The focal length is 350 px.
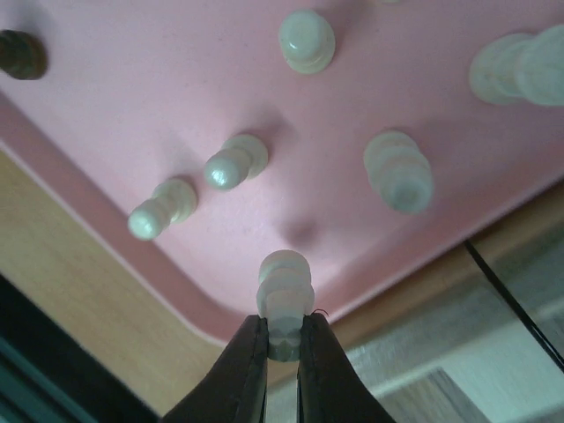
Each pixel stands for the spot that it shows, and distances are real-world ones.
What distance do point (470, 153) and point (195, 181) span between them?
0.093 meters

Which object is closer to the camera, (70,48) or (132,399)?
(70,48)

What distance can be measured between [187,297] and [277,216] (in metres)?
0.051

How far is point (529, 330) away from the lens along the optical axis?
3.90 inches

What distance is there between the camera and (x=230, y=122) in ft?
0.386

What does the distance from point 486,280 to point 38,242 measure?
0.178m

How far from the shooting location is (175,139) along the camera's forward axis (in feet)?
0.404

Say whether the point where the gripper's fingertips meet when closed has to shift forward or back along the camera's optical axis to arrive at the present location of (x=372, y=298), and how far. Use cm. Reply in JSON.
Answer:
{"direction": "forward", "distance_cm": 2.7}

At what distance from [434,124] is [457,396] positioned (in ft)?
0.288

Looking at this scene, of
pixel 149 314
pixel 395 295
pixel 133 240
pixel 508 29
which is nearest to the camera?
pixel 508 29

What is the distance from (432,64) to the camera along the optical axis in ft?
0.329

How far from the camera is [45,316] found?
198 millimetres

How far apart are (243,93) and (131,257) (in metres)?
0.075

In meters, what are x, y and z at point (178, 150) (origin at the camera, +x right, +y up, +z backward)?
(-0.038, 0.022, -0.125)

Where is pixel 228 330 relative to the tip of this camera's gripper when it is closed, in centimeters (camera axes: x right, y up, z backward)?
(-2.3, -1.5, -4.4)

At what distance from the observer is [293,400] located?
126 millimetres

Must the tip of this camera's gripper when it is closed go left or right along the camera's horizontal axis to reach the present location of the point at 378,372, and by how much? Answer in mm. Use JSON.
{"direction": "right", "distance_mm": 31}

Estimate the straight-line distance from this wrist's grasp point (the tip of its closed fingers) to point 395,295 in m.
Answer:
0.042

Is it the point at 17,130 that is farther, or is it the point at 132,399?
the point at 132,399

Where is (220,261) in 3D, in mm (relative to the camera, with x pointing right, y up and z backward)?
(-25, -20, -138)

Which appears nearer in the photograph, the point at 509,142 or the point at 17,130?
the point at 509,142

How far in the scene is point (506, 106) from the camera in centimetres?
10.0

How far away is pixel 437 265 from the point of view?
11.2 centimetres

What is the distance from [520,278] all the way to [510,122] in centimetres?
4.6

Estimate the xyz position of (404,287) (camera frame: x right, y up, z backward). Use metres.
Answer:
(0.041, -0.026, -0.115)

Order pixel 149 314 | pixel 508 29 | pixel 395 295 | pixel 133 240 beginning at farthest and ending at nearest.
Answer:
pixel 149 314 > pixel 133 240 > pixel 395 295 > pixel 508 29

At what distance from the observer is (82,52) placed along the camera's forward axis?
0.119 metres
